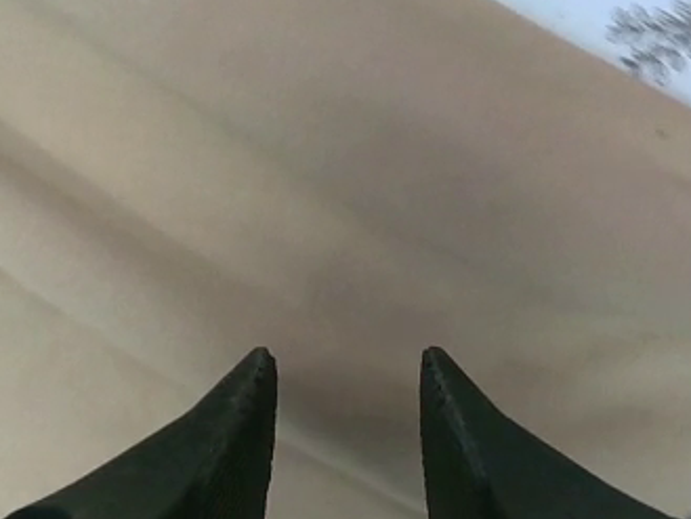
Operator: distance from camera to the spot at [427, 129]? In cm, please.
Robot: approx. 16.1 centimetres
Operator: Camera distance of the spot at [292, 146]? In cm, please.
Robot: approx. 16.6 centimetres
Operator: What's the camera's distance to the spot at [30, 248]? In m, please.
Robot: approx. 0.177 metres
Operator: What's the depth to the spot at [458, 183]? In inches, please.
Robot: approx. 6.3 inches
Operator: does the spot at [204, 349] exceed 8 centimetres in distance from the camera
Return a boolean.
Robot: true
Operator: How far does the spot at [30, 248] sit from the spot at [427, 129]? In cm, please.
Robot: approx. 8.8 centimetres
